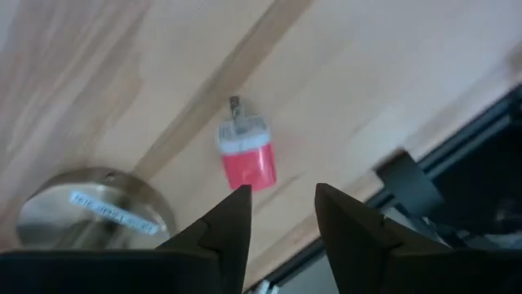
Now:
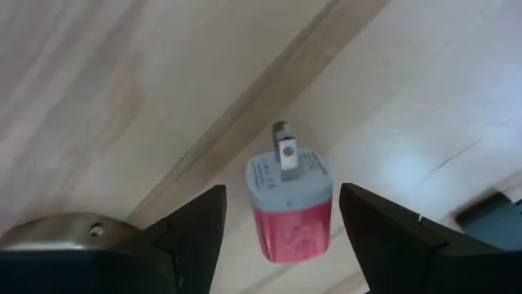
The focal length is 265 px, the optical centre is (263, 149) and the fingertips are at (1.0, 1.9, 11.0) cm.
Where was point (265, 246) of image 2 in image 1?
[229, 180]
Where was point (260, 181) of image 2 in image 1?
[223, 136]
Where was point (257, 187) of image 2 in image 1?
[220, 139]
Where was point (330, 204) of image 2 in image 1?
[270, 147]
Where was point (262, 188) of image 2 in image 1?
[223, 140]
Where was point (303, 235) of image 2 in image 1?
[253, 170]
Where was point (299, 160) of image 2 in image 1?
[249, 121]
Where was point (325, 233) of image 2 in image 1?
[269, 169]
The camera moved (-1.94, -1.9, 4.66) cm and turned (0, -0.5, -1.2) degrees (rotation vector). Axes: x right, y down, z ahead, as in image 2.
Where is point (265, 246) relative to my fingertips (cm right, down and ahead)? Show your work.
Match in image 1: (229, 180)
Lens distortion: small
With the camera's turn undone = (229, 180) rotated by (0, 0.5, 1.2) degrees = (231, 179)
Parallax in y = 179 - 246 = -67 px
Pixels from centre = 179 - 149 = 30 px
Depth = (focal length * move down - pixels from centre * move ahead) / parallax = (265 * (-1.9) - 30 * 4.66) / (-67) = (-503.5 - 139.8) / (-67) = -643.3 / (-67) = 9.6 cm
Right of the camera = (x - centre x) * depth / focal length = (265 - 263) * 9.6 / 265 = 0.1 cm
Down from the camera = (y - centre y) * depth / focal length = (246 - 149) * 9.6 / 265 = 3.5 cm
Offset = (right, down, depth) - fingertips = (0.1, 3.5, 9.6) - (1.0, 1.9, 11.0) = (-0.9, 1.6, -1.4) cm
Between the fingers? maybe
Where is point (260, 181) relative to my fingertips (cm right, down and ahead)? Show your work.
Match in image 1: (223, 136)
Lens distortion: small
With the camera's turn undone = (223, 136) rotated by (0, 0.5, 1.2) degrees = (226, 135)
Parallax in y = 135 - 181 = -46 px
Pixels from centre = 135 - 149 = -14 px
Depth = (focal length * move down - pixels from centre * move ahead) / parallax = (265 * (-1.9) - (-14) * 4.66) / (-46) = (-503.5 - (-65.24)) / (-46) = -438.26 / (-46) = 9.5 cm
Right of the camera = (x - centre x) * depth / focal length = (260 - 263) * 9.5 / 265 = -0.1 cm
Down from the camera = (y - centre y) * depth / focal length = (181 - 149) * 9.5 / 265 = 1.1 cm
Offset = (right, down, depth) - fingertips = (-0.1, 1.1, 9.5) - (1.0, 1.9, 11.0) = (-1.1, -0.8, -1.5) cm
Between the fingers? maybe
